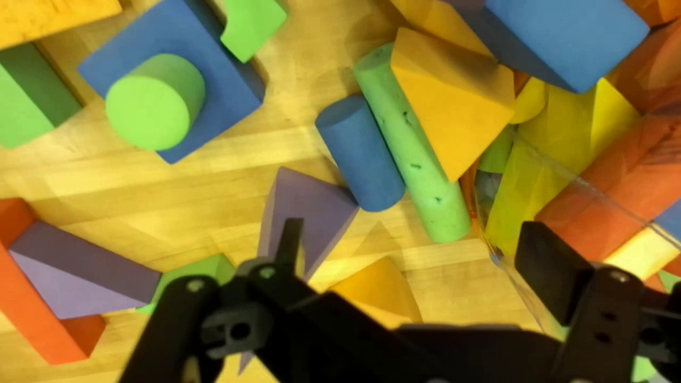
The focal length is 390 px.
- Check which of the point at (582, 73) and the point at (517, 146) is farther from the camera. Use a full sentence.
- Comparing how far the point at (582, 73) and the point at (517, 146) are from the camera, the farther is the point at (517, 146).
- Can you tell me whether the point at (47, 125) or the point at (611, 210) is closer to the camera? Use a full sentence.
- Weighing the point at (47, 125) against the point at (611, 210) for camera distance, the nearer is the point at (611, 210).
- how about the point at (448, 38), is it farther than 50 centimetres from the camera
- no
